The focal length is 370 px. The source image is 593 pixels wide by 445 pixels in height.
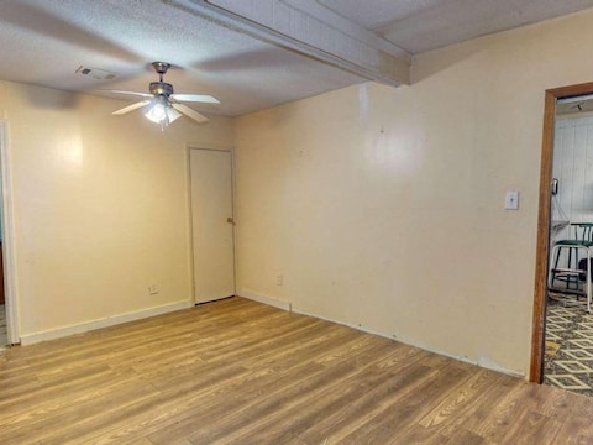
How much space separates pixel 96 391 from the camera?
257 centimetres

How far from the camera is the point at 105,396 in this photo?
2.50 metres

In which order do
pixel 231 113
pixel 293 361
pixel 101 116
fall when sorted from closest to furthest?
1. pixel 293 361
2. pixel 101 116
3. pixel 231 113

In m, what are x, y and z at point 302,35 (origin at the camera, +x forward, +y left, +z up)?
(2.24, -0.03, 1.12)

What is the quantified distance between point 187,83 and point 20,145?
1.56 meters

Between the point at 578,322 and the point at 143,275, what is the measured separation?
459 centimetres

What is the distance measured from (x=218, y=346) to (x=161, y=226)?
1.65 metres

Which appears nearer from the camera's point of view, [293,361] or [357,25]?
[357,25]

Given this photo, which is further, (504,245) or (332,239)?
(332,239)

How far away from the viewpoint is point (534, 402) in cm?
235

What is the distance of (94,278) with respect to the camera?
12.5 feet

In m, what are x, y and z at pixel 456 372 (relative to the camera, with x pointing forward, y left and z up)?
(2.75, -1.18, -1.11)

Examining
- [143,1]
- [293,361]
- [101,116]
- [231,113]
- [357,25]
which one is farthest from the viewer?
[231,113]

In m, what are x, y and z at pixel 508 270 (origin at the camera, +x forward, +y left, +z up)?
(2.68, -1.53, -0.34)

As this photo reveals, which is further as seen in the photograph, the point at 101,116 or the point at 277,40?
the point at 101,116

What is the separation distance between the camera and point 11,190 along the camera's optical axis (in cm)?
331

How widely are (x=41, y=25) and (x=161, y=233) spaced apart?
2401 mm

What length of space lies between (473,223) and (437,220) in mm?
278

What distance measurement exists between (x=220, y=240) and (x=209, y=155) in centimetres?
109

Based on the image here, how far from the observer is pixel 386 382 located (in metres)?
2.63

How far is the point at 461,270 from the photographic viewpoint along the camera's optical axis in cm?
291

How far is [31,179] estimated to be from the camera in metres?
3.40

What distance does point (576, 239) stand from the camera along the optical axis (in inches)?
192
